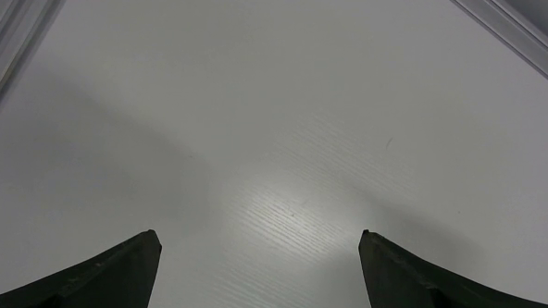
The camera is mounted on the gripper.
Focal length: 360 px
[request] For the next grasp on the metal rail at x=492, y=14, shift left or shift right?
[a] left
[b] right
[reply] [b]
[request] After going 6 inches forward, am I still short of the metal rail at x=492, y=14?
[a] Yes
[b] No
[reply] [a]
